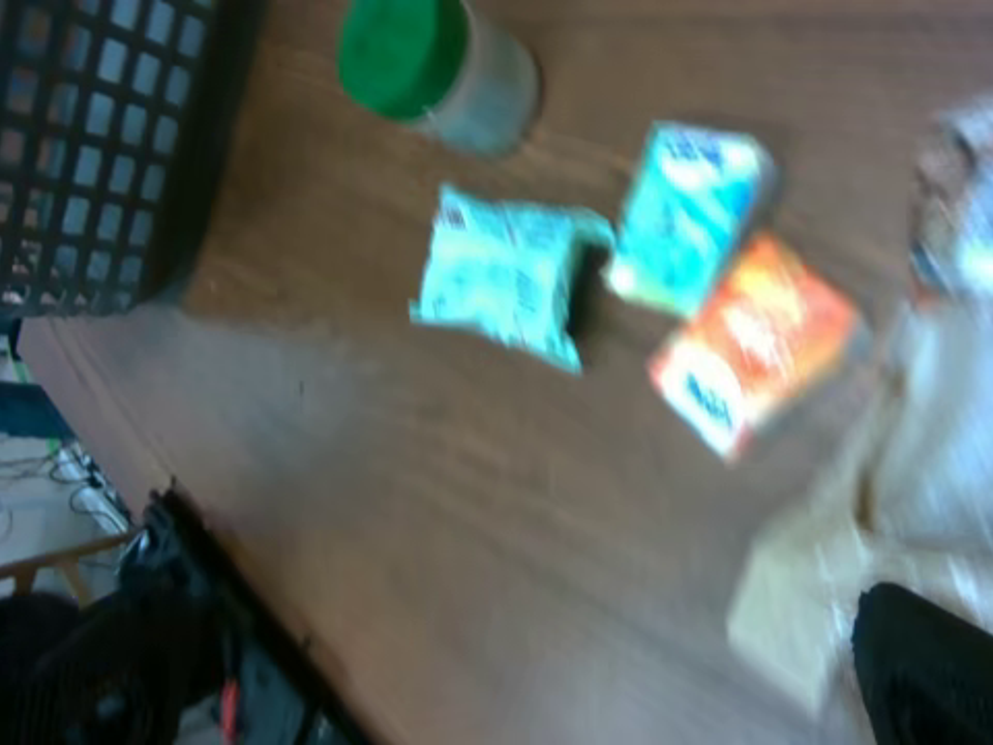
Input: Judging by the photo, is the jar left of the gripper fingertips or right of them?
Output: left
Input: If the gripper moved straight forward, would it pass the green packet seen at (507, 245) at a distance of more than 2 inches?
Output: no
Input: Which direction in the image, down or up, should the green packet be moved toward the jar?
Output: up
Input: i'm wondering: would 20 inches forward take the fingertips past the green packet?
Output: yes
